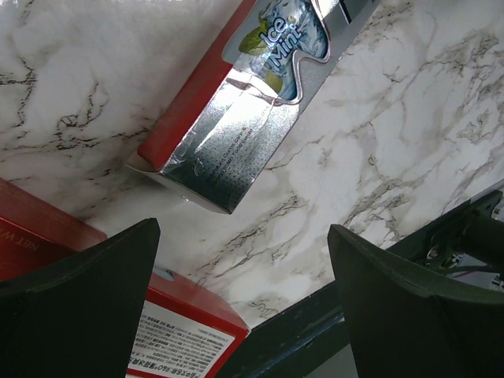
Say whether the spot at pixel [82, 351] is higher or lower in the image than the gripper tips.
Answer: lower
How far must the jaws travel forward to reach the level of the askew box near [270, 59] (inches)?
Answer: ~2.0 inches
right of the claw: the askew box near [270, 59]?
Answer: yes
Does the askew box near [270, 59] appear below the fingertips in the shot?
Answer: no
